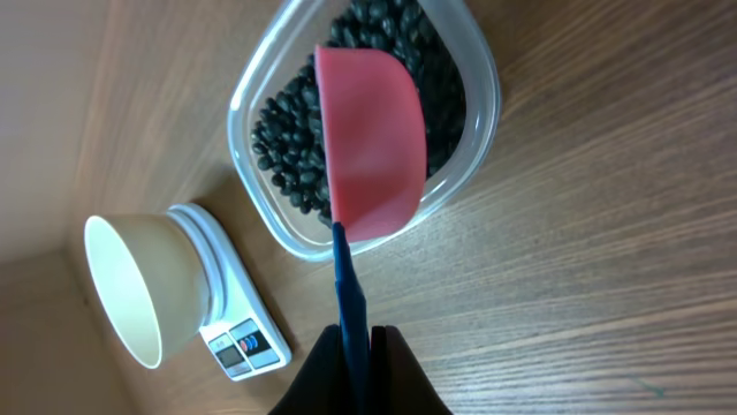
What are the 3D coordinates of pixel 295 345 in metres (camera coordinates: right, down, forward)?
(-0.073, 0.145, 0.391)

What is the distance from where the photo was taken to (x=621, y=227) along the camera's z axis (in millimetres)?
181

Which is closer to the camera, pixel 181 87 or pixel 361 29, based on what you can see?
pixel 361 29

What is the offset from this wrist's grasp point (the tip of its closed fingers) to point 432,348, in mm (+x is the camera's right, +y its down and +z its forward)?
(51, 70, 182)

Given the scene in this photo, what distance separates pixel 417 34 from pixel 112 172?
0.615m

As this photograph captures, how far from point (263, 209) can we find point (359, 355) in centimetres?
17.2

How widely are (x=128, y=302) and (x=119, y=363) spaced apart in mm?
672

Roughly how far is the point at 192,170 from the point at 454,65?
36.3 centimetres

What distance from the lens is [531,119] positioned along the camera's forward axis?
0.193m

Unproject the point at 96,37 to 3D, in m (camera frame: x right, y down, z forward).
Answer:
(-0.351, -0.222, 0.484)

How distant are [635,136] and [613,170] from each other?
0.057 ft

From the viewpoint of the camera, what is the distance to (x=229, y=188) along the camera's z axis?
0.391 m

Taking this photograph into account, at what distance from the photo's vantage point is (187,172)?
17.33 inches

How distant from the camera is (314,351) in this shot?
3.04 inches

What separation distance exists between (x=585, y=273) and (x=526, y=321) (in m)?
0.047

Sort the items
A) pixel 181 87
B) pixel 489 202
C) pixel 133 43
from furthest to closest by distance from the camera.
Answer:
1. pixel 133 43
2. pixel 181 87
3. pixel 489 202

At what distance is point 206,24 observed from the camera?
1.124 ft

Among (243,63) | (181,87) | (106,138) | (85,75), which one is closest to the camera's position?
(243,63)

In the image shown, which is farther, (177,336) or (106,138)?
(106,138)

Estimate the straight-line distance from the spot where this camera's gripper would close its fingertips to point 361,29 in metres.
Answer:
0.143

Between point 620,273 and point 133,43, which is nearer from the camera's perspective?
point 620,273

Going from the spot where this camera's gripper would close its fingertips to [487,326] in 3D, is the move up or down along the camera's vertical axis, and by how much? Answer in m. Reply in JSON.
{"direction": "down", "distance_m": 0.043}

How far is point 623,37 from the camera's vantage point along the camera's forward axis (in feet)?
0.529

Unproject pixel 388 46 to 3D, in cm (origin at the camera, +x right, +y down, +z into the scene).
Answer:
(1.1, -7.2, 16.9)

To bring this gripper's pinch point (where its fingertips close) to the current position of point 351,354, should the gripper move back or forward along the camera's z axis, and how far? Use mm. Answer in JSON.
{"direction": "back", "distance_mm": 18}

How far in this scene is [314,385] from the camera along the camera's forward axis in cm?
6.3

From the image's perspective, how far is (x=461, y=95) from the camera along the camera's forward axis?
0.511ft
